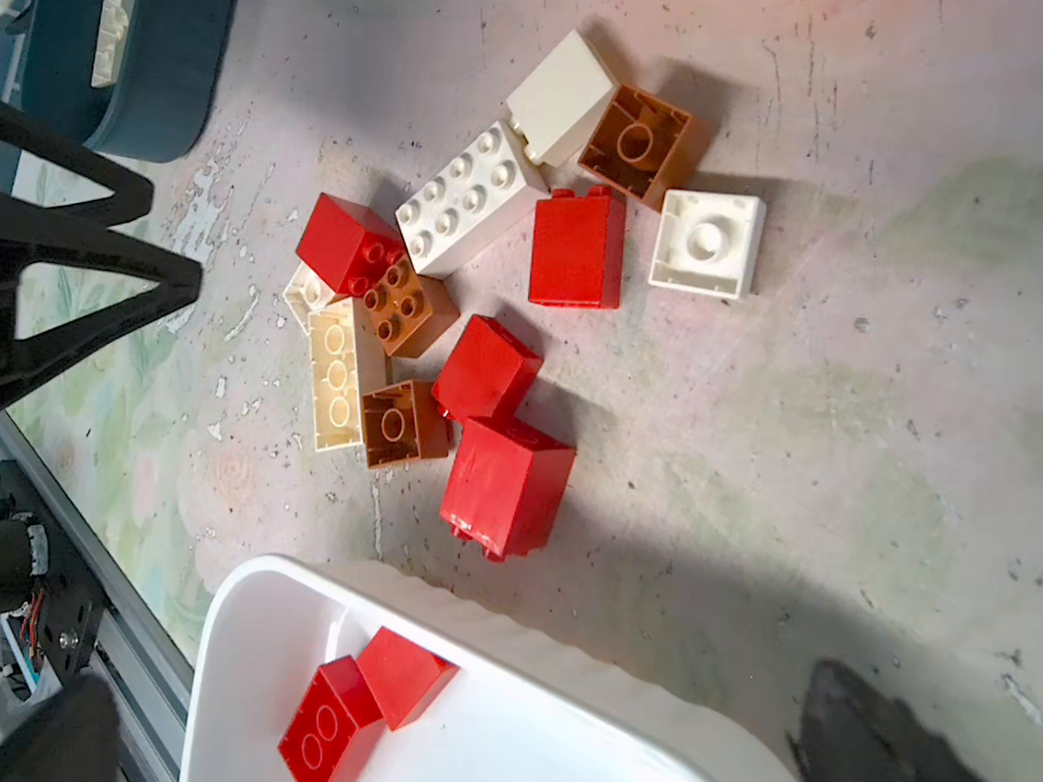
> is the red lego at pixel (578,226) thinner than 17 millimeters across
no
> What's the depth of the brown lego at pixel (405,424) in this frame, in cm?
30.0 centimeters
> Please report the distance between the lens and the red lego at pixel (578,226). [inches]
10.5 inches
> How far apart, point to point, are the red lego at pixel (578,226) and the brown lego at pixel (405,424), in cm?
10.7 centimeters
